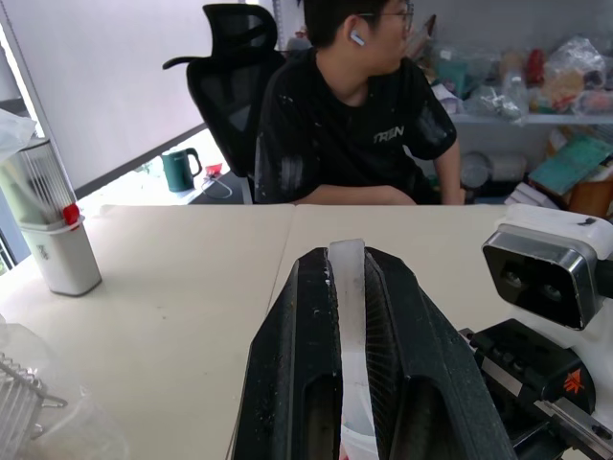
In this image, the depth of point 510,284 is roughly 17.1 cm.
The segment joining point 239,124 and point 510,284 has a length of 104.0 cm.
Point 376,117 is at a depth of 90.3 cm.
